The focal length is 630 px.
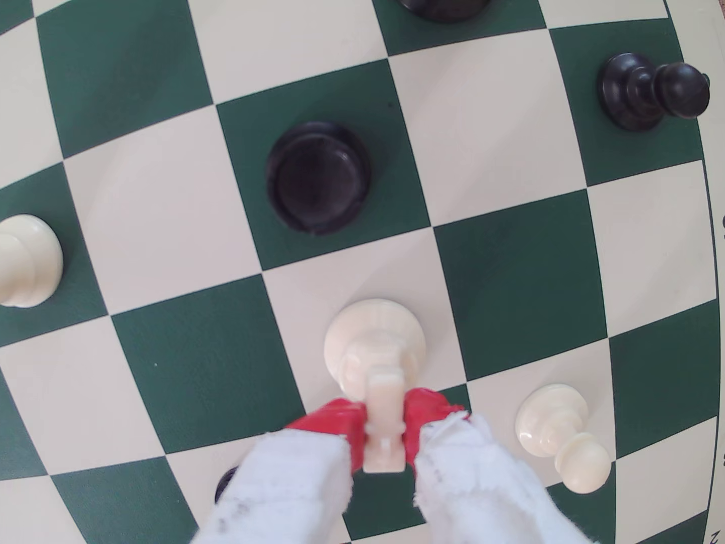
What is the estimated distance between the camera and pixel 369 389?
0.375 feet

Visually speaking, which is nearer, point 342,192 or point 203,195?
point 342,192

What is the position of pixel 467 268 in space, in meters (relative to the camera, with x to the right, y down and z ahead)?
(0.023, -0.001, 0.134)

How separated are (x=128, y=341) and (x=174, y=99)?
55 millimetres

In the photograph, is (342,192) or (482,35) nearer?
(342,192)

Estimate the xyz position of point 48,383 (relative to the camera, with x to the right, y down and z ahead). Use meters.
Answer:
(-0.077, 0.027, 0.134)

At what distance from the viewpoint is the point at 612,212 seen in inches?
5.24

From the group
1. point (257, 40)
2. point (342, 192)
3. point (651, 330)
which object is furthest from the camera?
point (651, 330)

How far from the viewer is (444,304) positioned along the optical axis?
0.443ft

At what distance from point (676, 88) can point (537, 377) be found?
0.248 ft

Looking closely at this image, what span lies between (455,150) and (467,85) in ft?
0.048

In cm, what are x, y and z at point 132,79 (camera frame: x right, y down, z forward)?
(-4.9, -4.2, 12.0)

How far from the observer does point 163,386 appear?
0.136 metres

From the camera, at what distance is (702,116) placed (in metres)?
0.129

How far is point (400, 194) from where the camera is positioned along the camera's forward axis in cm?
12.9

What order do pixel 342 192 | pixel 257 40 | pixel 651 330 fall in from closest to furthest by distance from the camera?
pixel 342 192, pixel 257 40, pixel 651 330

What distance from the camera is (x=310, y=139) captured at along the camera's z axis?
0.094 m

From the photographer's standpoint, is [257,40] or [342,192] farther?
[257,40]

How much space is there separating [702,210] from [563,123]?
1.80 inches

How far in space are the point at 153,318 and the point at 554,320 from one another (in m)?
0.091

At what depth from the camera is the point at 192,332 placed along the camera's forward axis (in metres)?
0.133

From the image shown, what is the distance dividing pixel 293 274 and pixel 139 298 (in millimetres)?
35

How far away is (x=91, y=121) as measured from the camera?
121 mm
